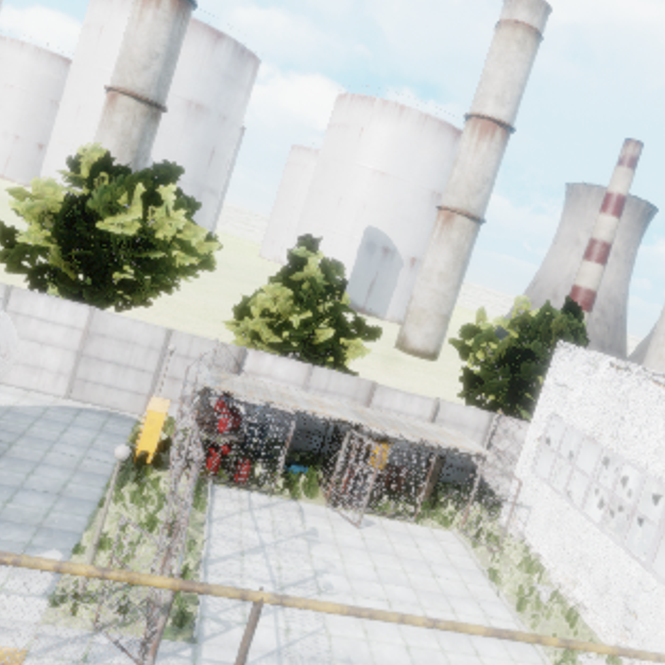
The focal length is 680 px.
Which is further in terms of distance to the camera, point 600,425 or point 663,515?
point 600,425

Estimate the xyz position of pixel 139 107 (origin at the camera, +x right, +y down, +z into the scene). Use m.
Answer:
(-18.32, -22.07, 69.95)

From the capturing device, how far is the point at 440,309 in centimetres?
7607

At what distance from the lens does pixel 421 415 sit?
30.2 m

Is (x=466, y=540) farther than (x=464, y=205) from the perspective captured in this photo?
No

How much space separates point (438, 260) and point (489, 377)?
42.8m

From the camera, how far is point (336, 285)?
31.8 m

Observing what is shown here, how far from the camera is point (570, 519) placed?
74.6 ft

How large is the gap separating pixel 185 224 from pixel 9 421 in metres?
11.4

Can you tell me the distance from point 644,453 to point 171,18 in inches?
2565

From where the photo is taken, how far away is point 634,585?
738 inches

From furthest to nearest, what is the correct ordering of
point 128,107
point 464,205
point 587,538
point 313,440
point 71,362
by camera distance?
1. point 464,205
2. point 128,107
3. point 313,440
4. point 71,362
5. point 587,538

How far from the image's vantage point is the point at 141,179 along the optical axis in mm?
29985

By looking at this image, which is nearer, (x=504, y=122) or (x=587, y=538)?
(x=587, y=538)

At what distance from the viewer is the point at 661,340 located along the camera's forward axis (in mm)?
29198

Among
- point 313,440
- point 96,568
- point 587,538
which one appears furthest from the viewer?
point 313,440

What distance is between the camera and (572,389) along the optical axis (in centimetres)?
2483

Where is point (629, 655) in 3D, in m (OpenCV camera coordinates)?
(4.23, 4.59, 9.16)

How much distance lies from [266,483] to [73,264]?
12679mm

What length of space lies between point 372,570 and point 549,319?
18.4 metres

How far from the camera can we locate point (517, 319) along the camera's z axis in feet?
109

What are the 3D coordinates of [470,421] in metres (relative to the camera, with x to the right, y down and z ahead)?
(6.48, 4.12, 30.75)

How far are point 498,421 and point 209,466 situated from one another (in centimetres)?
1365
